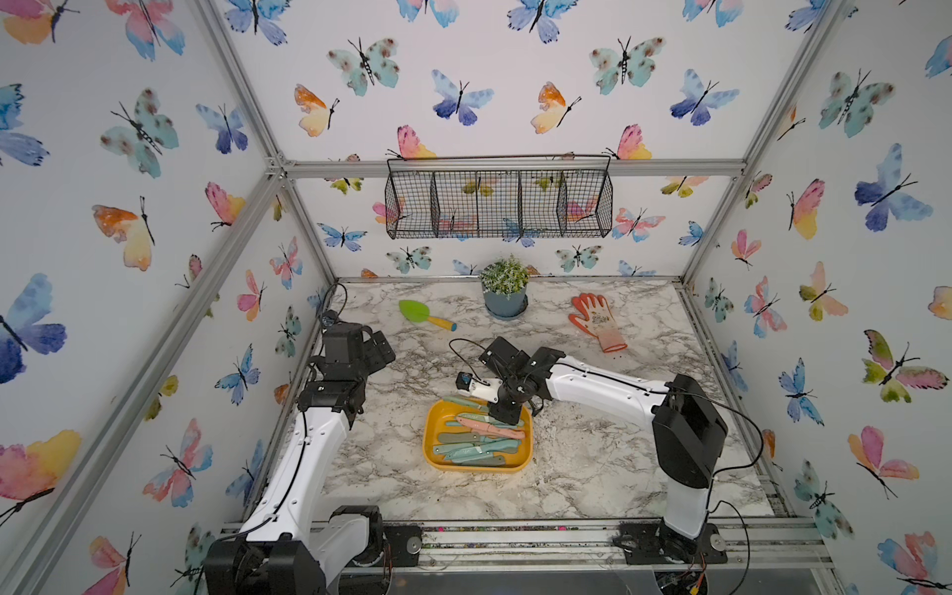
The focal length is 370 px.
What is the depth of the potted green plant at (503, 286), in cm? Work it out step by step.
Edge pixels: (481, 286), (525, 286)
True size: about 12.2 cm
Size in the image = 525 - 481 = 44 px
Distance = focal length * true size / size in the image = 370 * 12.2 / 44 = 102.6 cm
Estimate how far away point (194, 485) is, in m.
0.71
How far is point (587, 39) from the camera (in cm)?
76.7
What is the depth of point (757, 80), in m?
0.82
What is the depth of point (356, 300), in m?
1.18
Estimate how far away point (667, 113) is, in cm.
88.1
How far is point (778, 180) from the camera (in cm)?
89.1
